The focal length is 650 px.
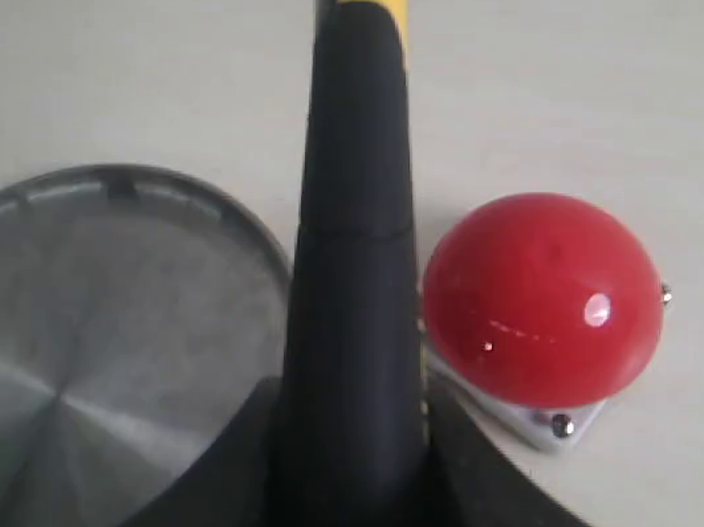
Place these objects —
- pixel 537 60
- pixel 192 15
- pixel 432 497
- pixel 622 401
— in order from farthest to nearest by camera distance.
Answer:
pixel 192 15
pixel 537 60
pixel 622 401
pixel 432 497

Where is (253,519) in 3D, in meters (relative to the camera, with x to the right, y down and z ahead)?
(-0.011, 0.029, 0.075)

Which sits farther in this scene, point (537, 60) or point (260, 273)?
point (537, 60)

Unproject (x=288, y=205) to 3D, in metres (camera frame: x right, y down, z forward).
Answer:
(-0.035, -0.032, 0.358)

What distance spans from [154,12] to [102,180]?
0.509 feet

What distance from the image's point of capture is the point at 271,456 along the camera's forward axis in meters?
0.090

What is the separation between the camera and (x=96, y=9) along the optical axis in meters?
0.463

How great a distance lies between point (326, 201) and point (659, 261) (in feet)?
0.838

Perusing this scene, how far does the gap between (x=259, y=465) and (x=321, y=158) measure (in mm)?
47

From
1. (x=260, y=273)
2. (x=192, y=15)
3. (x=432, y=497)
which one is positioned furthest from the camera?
(x=192, y=15)

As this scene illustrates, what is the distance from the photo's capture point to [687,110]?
343 mm

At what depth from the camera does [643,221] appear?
0.319 meters

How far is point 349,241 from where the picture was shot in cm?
9.5

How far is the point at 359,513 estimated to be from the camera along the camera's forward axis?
81 mm

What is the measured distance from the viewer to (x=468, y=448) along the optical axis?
91mm

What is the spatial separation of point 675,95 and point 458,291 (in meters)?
0.199

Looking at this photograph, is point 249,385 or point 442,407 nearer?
point 442,407

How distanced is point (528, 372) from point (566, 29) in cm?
24.4

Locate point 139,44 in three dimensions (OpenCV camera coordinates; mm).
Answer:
(-143, -148, 438)

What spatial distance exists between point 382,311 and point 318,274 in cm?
1.1

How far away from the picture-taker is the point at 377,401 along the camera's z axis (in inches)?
3.39

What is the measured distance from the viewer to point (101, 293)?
339 mm

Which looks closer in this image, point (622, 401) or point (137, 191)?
point (622, 401)
